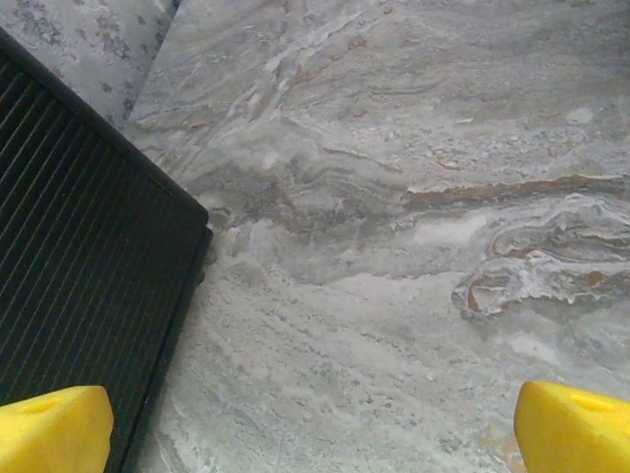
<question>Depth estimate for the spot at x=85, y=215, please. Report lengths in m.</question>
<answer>0.196 meters or so.</answer>
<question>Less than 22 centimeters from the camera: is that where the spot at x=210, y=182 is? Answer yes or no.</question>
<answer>No</answer>
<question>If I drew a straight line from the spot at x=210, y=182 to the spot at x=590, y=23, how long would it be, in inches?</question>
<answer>I get 9.6 inches.</answer>
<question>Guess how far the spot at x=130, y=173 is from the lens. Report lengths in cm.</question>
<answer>The spot at x=130, y=173 sits about 21.9 centimeters away.</answer>
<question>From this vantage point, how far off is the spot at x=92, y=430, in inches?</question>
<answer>3.3 inches.</answer>
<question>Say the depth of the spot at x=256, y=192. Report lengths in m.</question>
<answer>It's roughly 0.289 meters from the lens.</answer>
